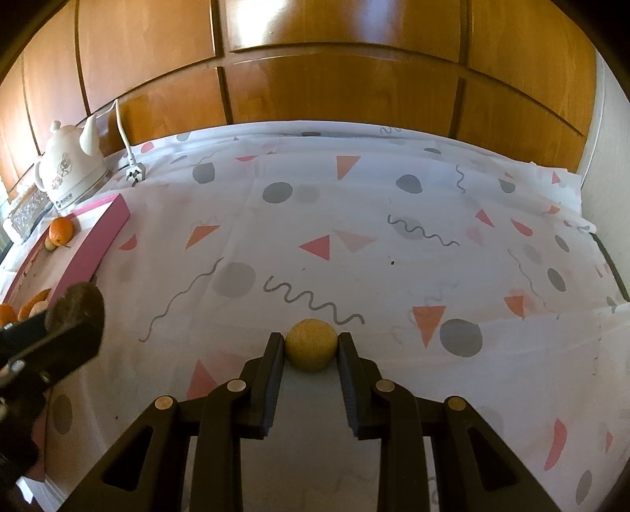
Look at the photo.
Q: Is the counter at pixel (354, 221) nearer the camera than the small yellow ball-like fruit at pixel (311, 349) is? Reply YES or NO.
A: NO
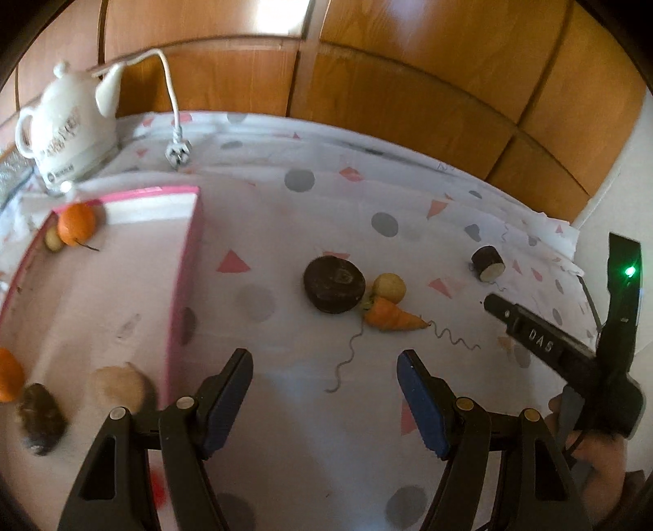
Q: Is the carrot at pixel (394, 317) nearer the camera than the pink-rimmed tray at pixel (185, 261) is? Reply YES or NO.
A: NO
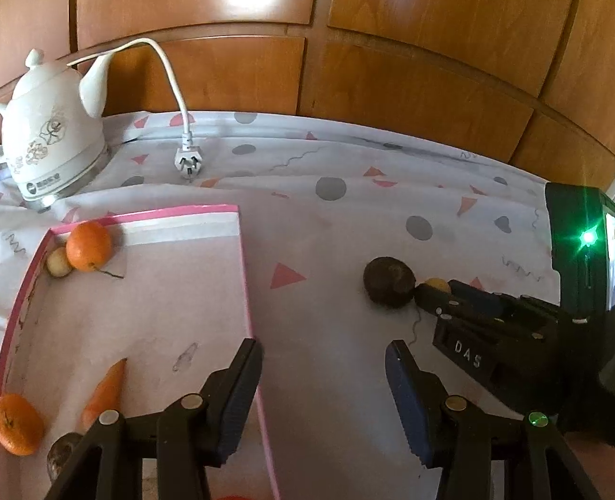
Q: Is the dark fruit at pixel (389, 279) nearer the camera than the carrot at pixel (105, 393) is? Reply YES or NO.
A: NO
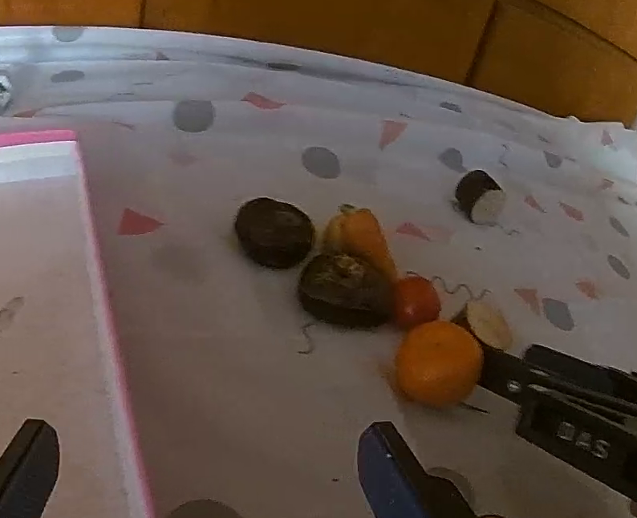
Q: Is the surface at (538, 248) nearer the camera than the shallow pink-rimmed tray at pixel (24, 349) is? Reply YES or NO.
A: NO
